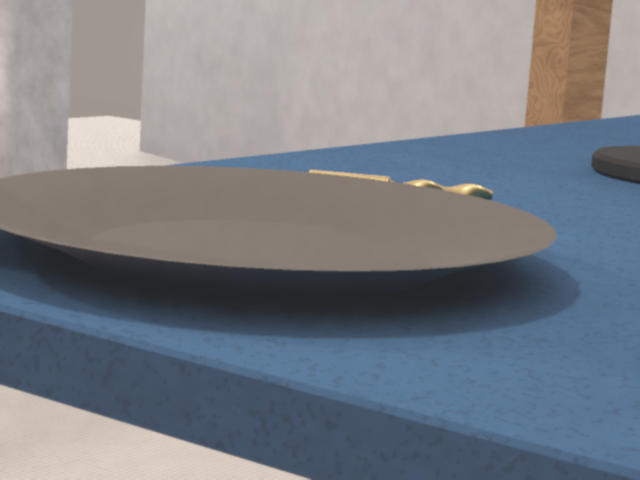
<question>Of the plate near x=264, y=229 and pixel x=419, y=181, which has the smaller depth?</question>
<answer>The plate near x=264, y=229</answer>
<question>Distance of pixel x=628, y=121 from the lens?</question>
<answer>143 cm</answer>
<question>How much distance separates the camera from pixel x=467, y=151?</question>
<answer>108 cm</answer>
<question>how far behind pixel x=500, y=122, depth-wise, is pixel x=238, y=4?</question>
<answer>102 cm</answer>
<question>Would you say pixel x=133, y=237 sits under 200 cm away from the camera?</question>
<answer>Yes</answer>
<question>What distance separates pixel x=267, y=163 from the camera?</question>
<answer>94 cm</answer>
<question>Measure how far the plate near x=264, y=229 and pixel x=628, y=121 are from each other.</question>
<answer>82 cm</answer>
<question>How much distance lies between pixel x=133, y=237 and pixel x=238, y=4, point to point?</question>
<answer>461 cm</answer>
